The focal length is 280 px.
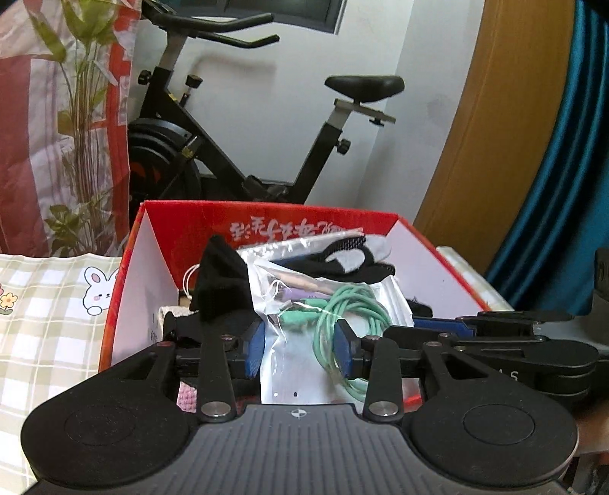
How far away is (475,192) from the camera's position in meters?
0.579

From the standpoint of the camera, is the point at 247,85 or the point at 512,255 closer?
the point at 512,255

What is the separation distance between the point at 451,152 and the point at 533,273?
43.8 centimetres

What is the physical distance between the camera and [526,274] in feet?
2.084

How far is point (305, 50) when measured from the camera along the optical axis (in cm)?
83.4

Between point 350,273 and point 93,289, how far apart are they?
0.968ft

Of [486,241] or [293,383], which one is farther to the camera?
[486,241]

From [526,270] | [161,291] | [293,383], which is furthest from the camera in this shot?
[526,270]

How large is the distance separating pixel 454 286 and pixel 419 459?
0.241 meters

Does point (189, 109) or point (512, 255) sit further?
point (189, 109)

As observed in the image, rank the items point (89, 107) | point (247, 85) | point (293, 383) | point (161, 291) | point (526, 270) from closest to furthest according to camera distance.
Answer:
point (293, 383) < point (161, 291) < point (89, 107) < point (526, 270) < point (247, 85)

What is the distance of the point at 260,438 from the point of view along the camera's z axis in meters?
0.050

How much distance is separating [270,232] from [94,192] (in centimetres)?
56.7

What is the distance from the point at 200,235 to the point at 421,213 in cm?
57.8

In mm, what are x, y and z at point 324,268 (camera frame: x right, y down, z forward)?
(19, 12, 240)

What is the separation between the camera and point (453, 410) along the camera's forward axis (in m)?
0.053

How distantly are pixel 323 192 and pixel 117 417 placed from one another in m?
1.188

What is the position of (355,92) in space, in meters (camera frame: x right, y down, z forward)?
(0.151, -0.457, 0.695)

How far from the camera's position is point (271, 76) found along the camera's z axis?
87.6cm

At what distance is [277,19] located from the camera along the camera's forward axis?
2.638 ft

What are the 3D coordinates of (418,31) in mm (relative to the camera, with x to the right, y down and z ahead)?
(411, -786, 694)

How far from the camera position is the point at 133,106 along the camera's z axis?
2.292 feet

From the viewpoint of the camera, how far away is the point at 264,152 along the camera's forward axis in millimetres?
1039
